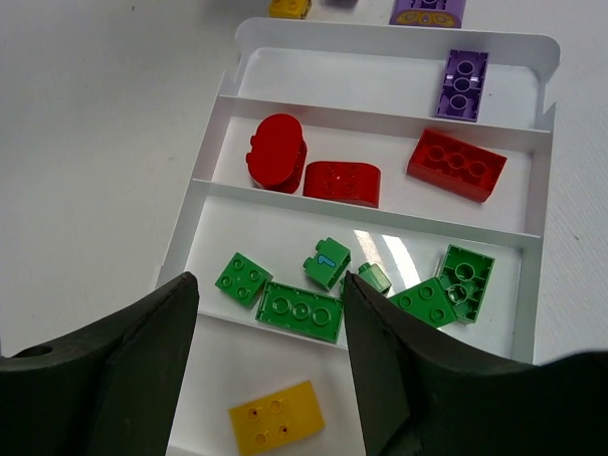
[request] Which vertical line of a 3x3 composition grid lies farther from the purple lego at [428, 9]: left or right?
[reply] Left.
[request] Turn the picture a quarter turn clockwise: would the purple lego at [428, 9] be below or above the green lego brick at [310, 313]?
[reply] Below.
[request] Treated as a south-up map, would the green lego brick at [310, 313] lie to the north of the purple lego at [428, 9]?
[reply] Yes.
